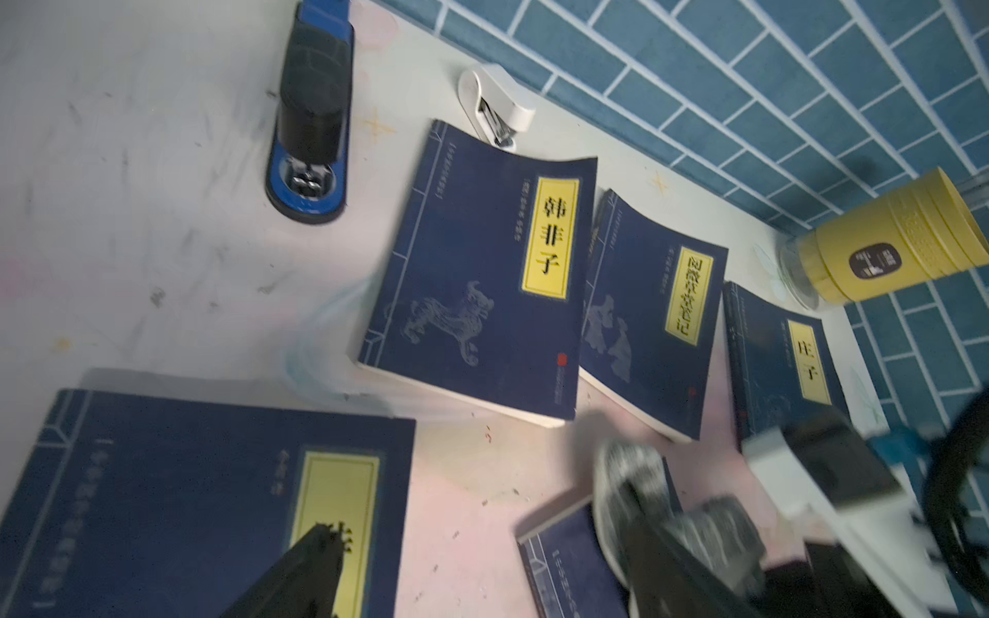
Q: Need the yellow label at pixel (x=554, y=209)'s length.
A: 9 centimeters
Q: Estimate depth: the yellow label at pixel (x=554, y=209).
A: 25 centimeters
Q: Quick one: is the yellow label at pixel (x=554, y=209) under 4.4 centimeters wide? (yes/no)
A: Yes
